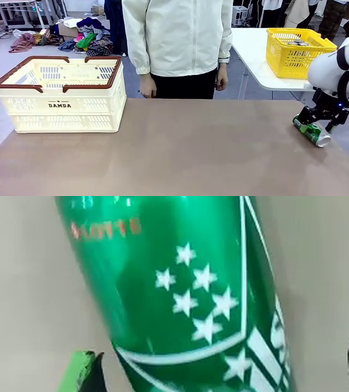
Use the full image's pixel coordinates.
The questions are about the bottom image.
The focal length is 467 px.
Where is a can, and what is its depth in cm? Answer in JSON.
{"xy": [190, 323], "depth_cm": 11.3}
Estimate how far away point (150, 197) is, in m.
0.10
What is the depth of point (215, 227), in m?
0.11
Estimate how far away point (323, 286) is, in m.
0.17
